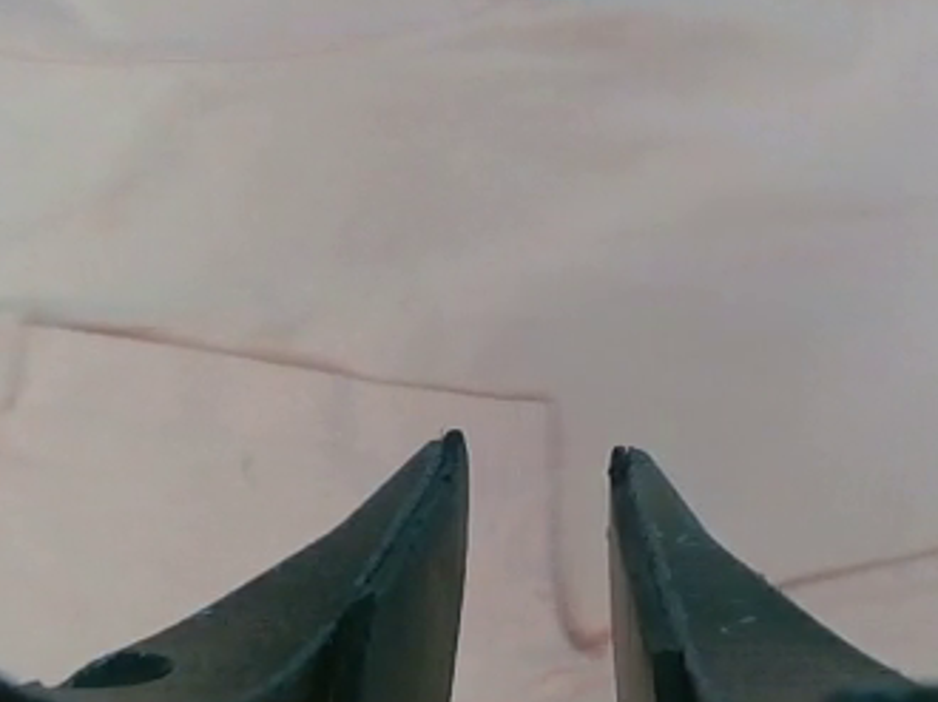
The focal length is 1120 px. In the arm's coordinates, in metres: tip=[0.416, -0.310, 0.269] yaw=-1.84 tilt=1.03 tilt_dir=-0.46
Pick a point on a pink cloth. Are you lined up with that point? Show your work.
Pink cloth: at (208, 186)
Spot straight below the gripper: (352, 470)
Error right in the picture ≈ -0.052 m
Error up in the picture ≈ 0.096 m
Picture right, in the arm's axes = (cos(yaw), sin(yaw)) = (cos(-1.84), sin(-1.84)) = (-0.266, -0.964)
Picture up, in the arm's axes = (-sin(yaw), cos(yaw)) = (0.964, -0.266)
Move = error right × picture right + error up × picture up = -0.052 × (-0.266, -0.964) + 0.096 × (0.964, -0.266) = (0.106, 0.025) m
New position = tip + move = (0.416, -0.310) + (0.106, 0.025) = (0.522, -0.285) m
Distance to move = √(0.106² + 0.025²) = 0.109 m
Lined up (within 0.02 m)? 0.109 ≥ 0.02, so no
